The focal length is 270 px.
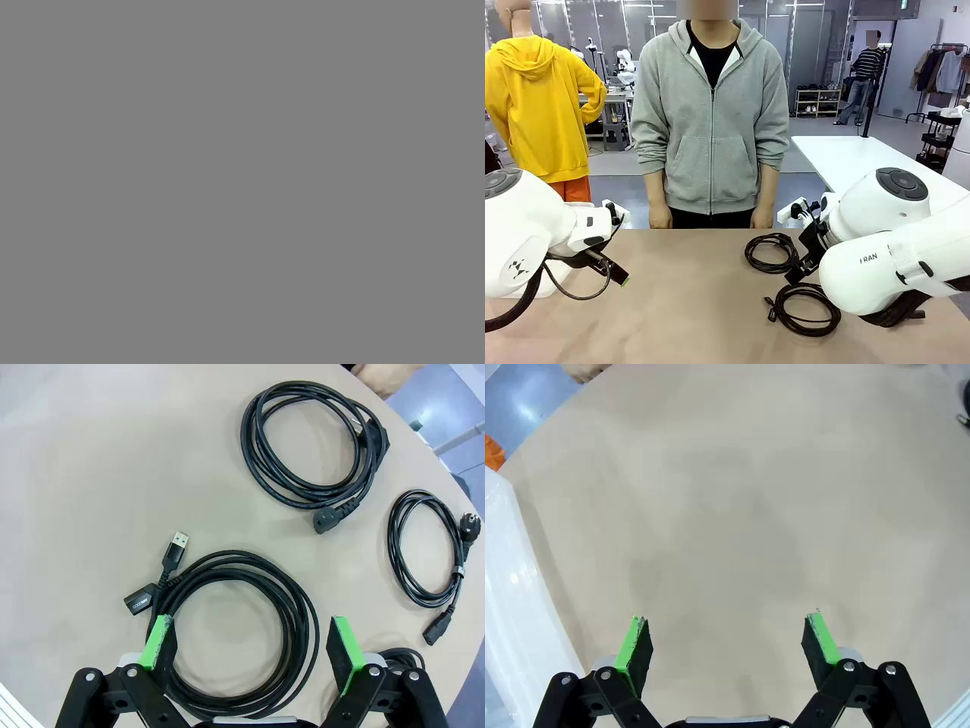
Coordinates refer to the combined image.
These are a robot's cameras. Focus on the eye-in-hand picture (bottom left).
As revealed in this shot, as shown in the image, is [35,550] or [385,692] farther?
[35,550]

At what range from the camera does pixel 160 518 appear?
9.68 inches

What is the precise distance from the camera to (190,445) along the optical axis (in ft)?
0.850

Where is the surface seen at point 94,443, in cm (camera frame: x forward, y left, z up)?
(24.1, 15.8, 11.4)

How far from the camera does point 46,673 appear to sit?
206 mm

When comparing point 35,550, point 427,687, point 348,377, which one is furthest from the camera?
point 348,377

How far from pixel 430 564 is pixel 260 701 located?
0.268 metres

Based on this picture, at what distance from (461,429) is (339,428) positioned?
7.575ft

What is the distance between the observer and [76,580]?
225mm

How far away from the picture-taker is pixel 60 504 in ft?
0.752

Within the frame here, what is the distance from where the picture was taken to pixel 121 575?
23.4 centimetres

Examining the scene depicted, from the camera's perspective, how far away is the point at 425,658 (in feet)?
0.924

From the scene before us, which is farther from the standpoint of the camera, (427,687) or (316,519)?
(316,519)

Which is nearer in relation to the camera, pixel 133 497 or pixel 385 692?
pixel 385 692

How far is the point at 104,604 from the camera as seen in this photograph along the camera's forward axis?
0.228m

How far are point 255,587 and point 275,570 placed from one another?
2.6cm

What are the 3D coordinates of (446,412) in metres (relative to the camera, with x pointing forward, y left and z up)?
(1.574, -1.659, 1.134)

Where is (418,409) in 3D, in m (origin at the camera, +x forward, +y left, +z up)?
(1.504, -1.280, 1.039)

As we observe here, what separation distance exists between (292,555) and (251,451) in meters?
0.113

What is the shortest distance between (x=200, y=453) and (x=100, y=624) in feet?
0.634

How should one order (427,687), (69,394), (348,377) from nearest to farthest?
(427,687), (69,394), (348,377)

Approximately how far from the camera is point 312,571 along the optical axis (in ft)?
0.872

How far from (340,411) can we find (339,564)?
182 mm
